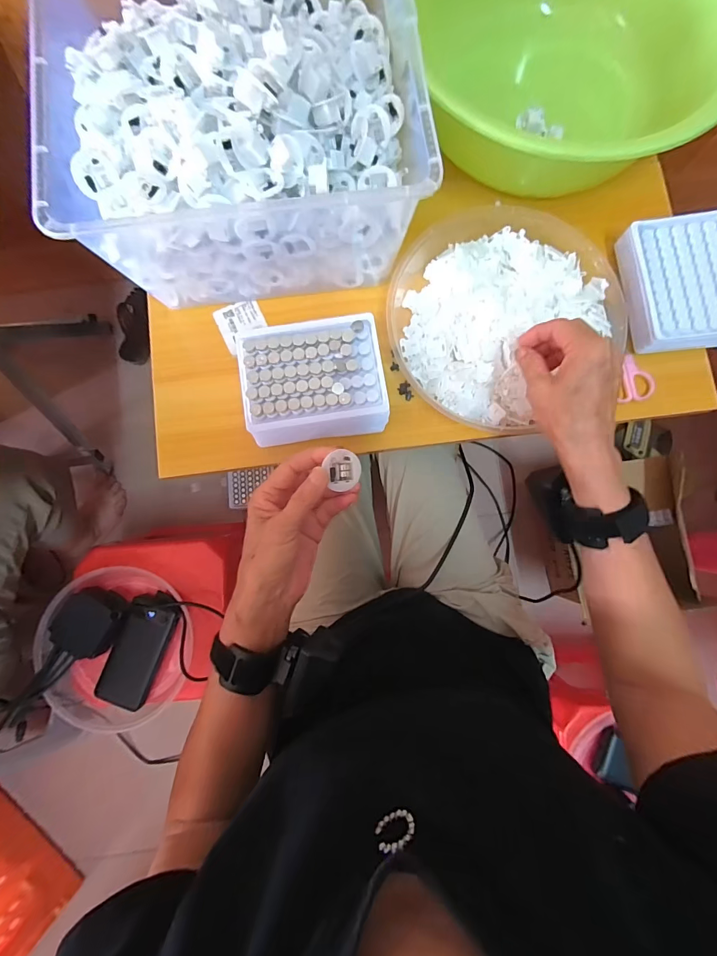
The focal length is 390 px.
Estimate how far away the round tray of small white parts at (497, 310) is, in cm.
40.5
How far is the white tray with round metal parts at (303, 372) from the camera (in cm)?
38.3
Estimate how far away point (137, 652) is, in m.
0.576
